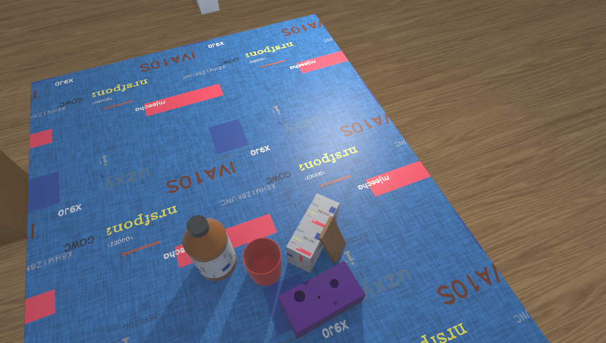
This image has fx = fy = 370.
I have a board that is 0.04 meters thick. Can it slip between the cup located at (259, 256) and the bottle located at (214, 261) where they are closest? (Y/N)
N
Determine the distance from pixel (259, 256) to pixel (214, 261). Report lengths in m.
0.11 meters
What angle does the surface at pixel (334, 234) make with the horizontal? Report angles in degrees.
68°
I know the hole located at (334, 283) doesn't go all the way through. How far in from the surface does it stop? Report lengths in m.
0.01 meters
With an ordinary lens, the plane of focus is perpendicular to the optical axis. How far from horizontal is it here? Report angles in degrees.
34°
